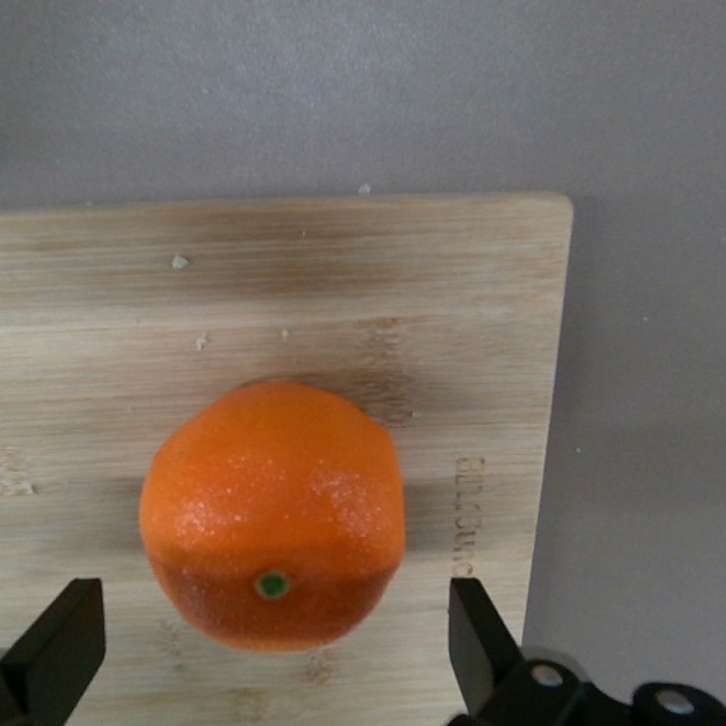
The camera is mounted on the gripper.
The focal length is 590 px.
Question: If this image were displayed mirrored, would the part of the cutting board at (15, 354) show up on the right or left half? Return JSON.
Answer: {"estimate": "right"}

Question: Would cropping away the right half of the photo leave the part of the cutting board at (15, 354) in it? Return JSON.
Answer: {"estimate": "yes"}

